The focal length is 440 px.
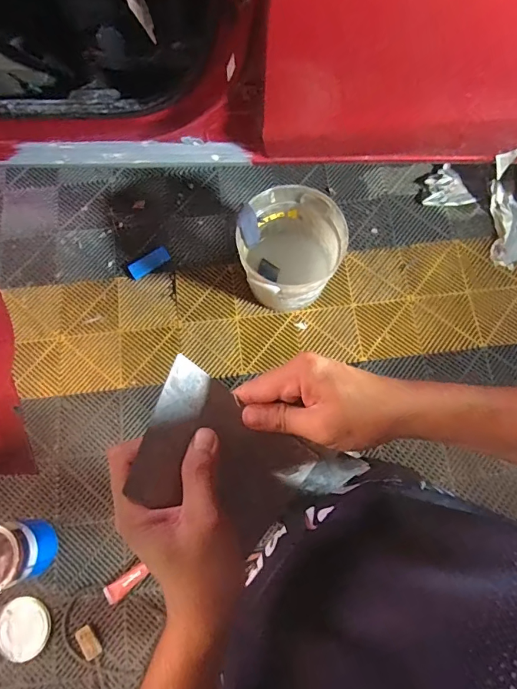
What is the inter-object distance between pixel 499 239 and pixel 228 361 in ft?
3.218

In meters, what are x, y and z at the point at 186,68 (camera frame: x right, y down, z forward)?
(-0.175, -0.671, 1.065)

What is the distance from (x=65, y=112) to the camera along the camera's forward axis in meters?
1.177

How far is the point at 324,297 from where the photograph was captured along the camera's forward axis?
145.0cm

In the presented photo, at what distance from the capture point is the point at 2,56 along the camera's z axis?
1303 millimetres

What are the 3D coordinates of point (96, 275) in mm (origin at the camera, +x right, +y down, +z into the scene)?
(-538, -229, 1455)

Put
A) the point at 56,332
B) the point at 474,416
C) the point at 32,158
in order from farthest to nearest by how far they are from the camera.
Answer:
the point at 56,332
the point at 32,158
the point at 474,416

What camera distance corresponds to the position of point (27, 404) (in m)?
1.330

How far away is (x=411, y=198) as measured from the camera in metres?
1.488

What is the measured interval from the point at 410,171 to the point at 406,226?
18.0 cm

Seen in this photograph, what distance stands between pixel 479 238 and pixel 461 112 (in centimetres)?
53.1

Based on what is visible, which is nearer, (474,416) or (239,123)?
(474,416)

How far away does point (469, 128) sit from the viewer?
3.534 feet

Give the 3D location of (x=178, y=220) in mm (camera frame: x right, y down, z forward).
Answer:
(-275, -423, 1500)

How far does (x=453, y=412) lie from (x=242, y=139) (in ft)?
3.534

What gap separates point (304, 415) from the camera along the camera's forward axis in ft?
1.021

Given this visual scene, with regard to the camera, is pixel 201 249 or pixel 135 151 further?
pixel 201 249

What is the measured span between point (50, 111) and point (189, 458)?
4.011 feet

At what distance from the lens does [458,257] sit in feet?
4.752

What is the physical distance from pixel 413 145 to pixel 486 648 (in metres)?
1.178

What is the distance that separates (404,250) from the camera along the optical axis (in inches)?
58.11

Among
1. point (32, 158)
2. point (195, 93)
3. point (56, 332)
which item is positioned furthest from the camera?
point (56, 332)

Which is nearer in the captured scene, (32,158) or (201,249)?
(32,158)
